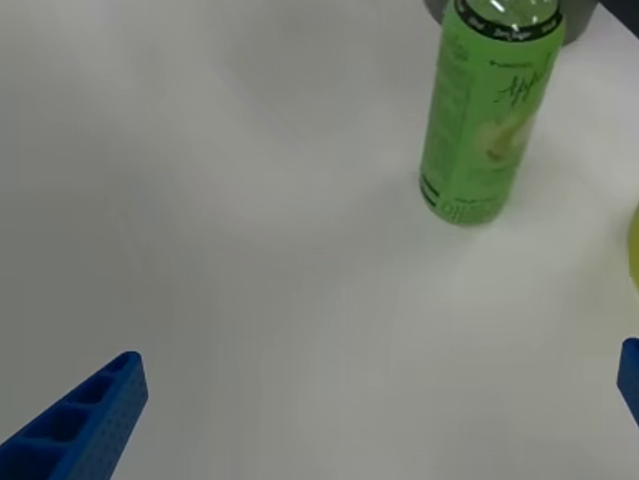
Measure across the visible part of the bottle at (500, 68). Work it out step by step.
True size ≈ 5.9 cm
Opposite edges: (440, 48), (546, 84)
Apparent size = sqrt((546 - 440)^2 + (84 - 48)^2) = 112 px
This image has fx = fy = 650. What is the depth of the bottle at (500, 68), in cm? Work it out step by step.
Depth = focal length * true size / apparent size = 650 * 5.9 / 112 = 34.2 cm
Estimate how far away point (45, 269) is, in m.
0.391
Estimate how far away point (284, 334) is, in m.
0.383
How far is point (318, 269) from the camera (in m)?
0.412
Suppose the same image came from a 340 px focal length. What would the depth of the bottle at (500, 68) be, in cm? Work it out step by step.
Depth = focal length * true size / apparent size = 340 * 5.9 / 112 = 17.9 cm
